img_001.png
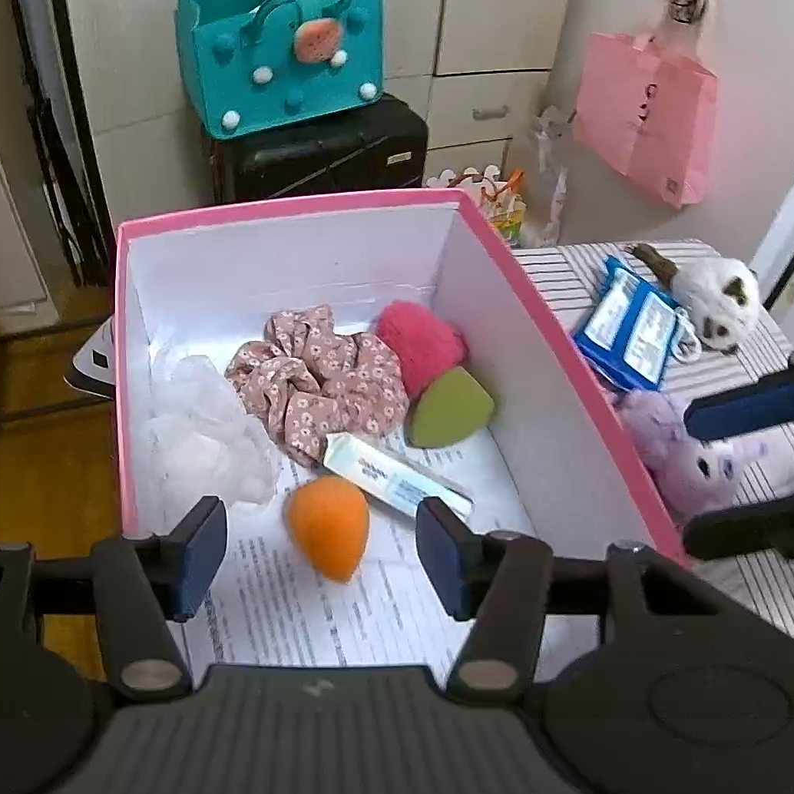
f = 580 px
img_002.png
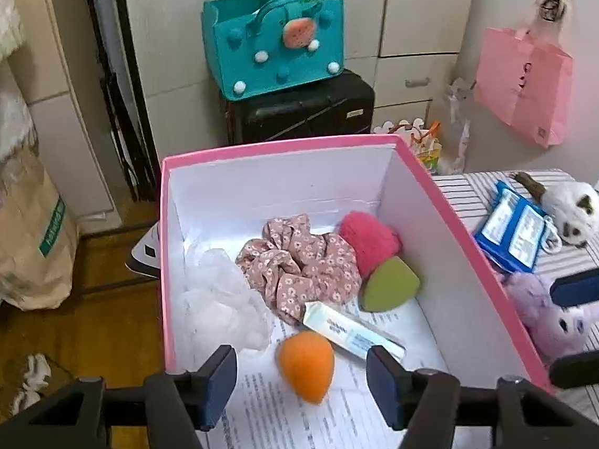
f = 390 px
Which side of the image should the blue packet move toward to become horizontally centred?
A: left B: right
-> A
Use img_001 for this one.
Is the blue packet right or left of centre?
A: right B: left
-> A
